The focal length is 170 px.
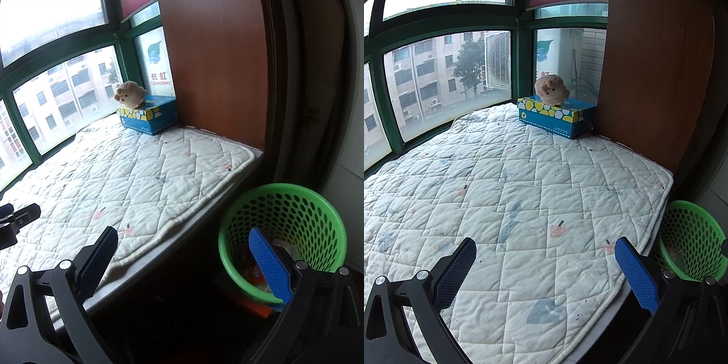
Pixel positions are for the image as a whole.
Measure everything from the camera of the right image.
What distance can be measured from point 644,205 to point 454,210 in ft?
1.246

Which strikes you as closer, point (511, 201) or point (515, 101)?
point (511, 201)

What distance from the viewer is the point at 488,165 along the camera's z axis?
40.1 cm

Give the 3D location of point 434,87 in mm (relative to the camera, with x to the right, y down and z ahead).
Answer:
(-424, -372, 486)

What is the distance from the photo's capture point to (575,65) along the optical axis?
0.906 metres

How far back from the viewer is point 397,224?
25.4 cm

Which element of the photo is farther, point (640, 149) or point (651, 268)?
point (640, 149)

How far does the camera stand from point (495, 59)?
2.021ft

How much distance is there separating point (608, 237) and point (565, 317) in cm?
14.5

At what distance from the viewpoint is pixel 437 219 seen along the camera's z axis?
27.7 centimetres

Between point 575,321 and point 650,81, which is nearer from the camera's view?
point 575,321

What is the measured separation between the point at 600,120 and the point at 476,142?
1.275 feet

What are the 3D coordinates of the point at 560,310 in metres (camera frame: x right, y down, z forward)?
(0.019, 0.165, 0.177)

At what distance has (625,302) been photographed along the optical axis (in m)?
0.188

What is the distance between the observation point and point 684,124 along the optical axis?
1.051ft

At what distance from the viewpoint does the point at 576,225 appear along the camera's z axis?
0.922 ft

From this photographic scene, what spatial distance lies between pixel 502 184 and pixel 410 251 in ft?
0.768
